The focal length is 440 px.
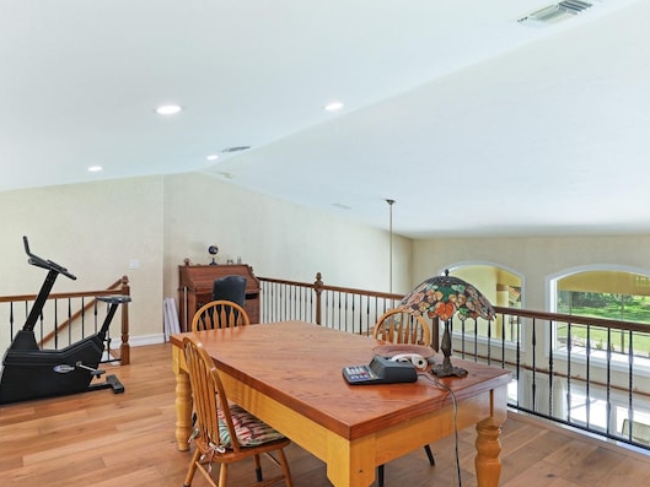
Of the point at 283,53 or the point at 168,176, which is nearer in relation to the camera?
the point at 283,53

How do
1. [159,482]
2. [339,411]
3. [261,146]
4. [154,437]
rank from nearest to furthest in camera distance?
[339,411], [159,482], [154,437], [261,146]

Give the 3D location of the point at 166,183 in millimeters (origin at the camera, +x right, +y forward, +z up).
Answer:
(-2321, 6381, 880)

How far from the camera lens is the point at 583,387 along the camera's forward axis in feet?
23.3

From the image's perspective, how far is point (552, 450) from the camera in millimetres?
2810

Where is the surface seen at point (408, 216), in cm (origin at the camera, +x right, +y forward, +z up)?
(139, 726, 45)

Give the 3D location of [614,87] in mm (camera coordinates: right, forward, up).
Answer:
(1900, 2893, 1021)

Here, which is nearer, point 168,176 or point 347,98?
point 347,98

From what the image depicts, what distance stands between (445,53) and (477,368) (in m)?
1.64

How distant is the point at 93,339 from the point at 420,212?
4.82m

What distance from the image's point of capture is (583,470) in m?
2.57

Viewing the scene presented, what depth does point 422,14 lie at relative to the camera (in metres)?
1.78

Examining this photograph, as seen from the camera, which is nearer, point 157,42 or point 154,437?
point 157,42

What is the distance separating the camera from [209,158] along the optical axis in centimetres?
487

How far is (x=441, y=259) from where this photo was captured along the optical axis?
9.04 meters

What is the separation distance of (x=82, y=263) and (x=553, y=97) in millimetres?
5416

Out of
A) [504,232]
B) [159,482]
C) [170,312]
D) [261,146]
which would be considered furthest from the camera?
[504,232]

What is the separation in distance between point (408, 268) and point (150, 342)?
570 cm

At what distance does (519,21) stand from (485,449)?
198 cm

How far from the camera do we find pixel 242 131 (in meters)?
3.59

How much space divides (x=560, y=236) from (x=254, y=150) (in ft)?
17.2

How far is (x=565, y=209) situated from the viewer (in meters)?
5.50

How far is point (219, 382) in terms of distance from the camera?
1843 millimetres
